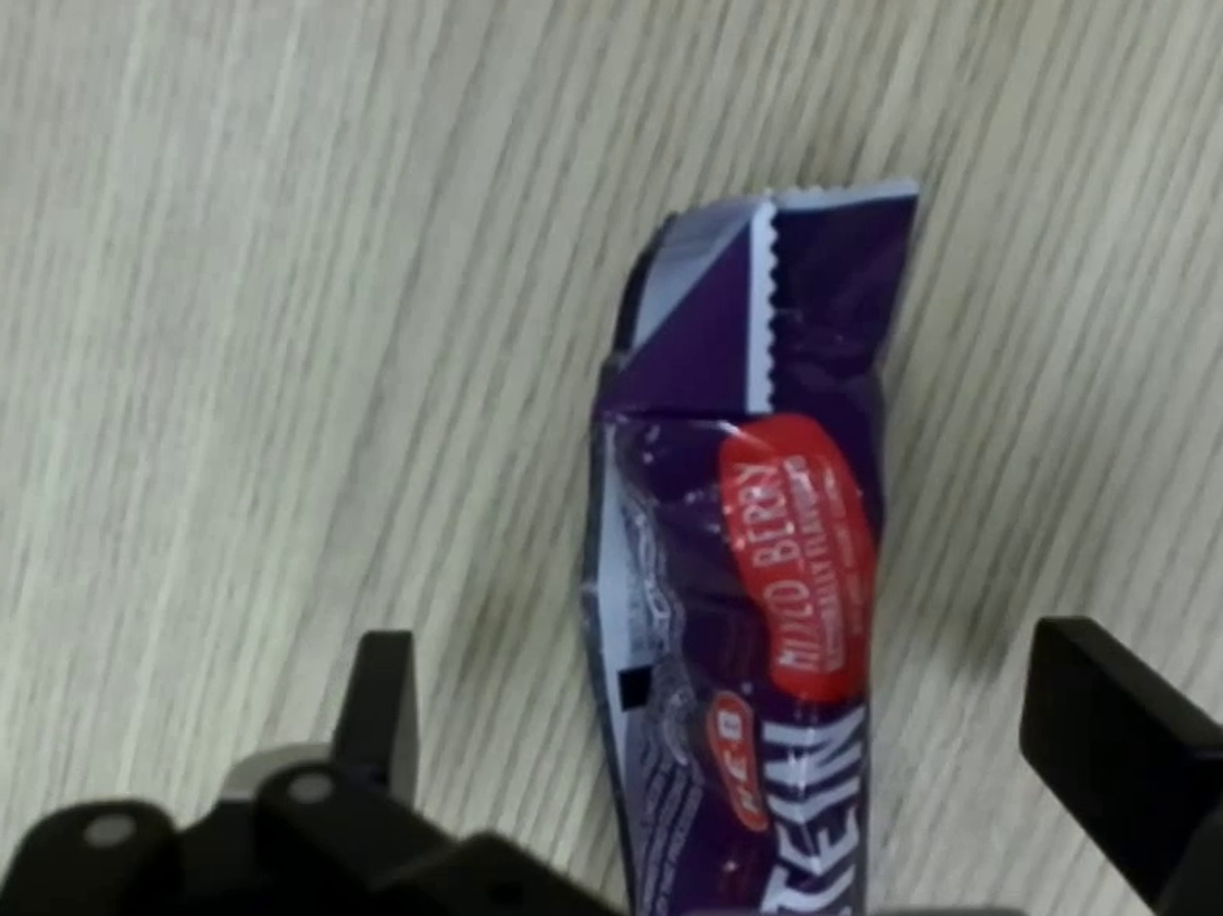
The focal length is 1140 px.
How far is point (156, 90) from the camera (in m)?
0.171
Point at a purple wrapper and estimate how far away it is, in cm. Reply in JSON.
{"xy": [736, 498], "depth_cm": 13.4}
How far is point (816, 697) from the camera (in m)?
0.139
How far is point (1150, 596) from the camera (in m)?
0.173
